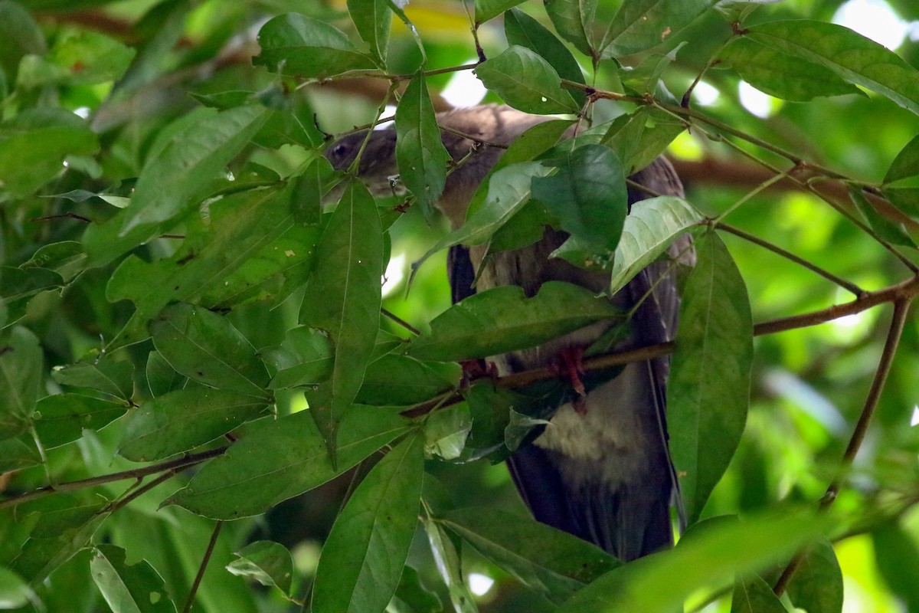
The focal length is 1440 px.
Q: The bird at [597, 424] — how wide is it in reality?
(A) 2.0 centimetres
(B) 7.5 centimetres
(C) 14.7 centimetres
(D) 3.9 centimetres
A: C
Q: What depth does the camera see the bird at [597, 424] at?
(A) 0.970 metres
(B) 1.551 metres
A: A
